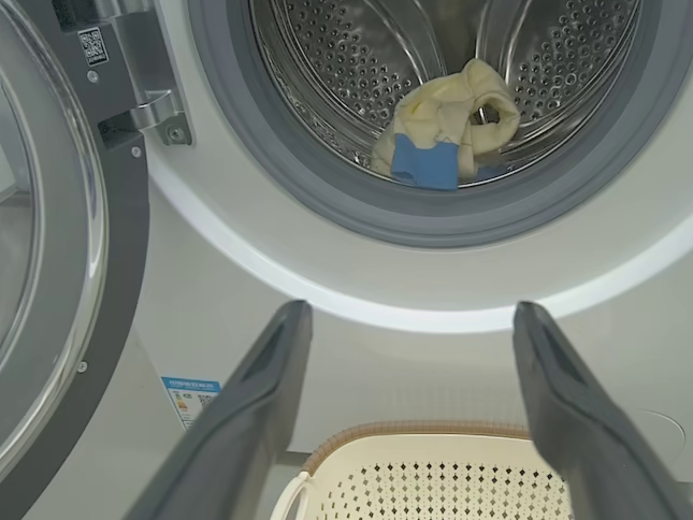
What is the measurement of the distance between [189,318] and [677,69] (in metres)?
0.45

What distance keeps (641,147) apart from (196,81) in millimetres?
318

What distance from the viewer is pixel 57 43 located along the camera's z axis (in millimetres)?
301

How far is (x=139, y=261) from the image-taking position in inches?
15.37

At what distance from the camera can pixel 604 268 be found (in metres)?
0.39

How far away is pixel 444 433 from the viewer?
474 mm

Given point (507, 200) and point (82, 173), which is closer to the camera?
point (82, 173)

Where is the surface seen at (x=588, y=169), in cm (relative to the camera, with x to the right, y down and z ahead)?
(17.0, -6.4, 34.9)

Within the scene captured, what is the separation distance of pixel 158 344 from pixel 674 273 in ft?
1.54

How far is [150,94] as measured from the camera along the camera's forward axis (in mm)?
388

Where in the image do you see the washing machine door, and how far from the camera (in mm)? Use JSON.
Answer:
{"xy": [81, 295], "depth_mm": 270}

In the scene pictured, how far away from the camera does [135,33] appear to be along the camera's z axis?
14.20 inches

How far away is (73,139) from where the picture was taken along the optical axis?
0.825 ft

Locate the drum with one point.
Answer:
(370, 6)

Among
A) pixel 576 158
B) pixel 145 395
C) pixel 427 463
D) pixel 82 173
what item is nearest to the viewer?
pixel 82 173

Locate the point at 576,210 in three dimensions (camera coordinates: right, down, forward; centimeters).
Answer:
(17.3, -3.7, 37.5)

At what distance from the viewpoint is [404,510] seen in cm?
52.0

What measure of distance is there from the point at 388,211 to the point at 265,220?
0.10 m

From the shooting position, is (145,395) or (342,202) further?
(145,395)
